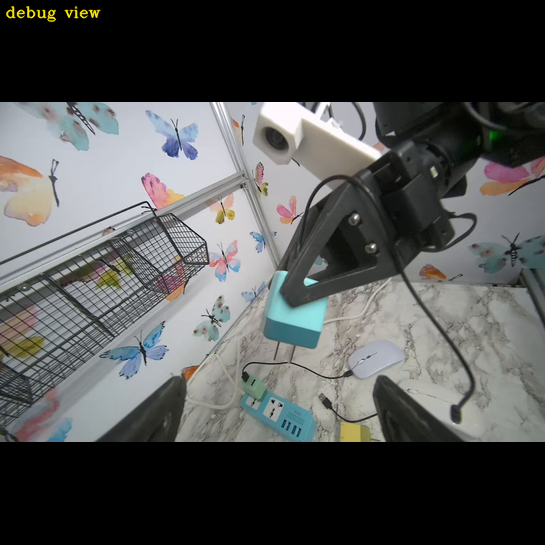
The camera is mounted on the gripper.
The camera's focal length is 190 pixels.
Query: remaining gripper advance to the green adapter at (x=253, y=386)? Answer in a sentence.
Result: For the fingertips to be even with the green adapter at (x=253, y=386), the arm must advance 0.186 metres.
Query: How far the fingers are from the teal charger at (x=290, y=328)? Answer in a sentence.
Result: From the end effector fingertips to the teal charger at (x=290, y=328) it is 0.028 metres.
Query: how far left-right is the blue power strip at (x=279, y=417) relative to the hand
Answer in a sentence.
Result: Compared with the fingertips, the blue power strip at (x=279, y=417) sits off to the side by 0.009 metres to the right.
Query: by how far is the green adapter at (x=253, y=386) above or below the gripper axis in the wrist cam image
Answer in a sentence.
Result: From the hand camera's perspective, the green adapter at (x=253, y=386) is offset from the gripper centerline by 0.271 metres down.
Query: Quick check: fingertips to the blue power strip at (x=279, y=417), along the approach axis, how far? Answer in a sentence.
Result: Ignoring sideways offset, the blue power strip at (x=279, y=417) is ahead of the fingertips along the approach axis by 0.147 metres.
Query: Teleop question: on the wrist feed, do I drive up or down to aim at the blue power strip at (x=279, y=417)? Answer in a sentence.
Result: To be aimed dead at the blue power strip at (x=279, y=417), I should move in my camera view down.
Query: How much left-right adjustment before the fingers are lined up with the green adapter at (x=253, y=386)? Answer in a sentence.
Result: The lateral move that lines the hand up with the green adapter at (x=253, y=386) is 0.042 metres to the left.
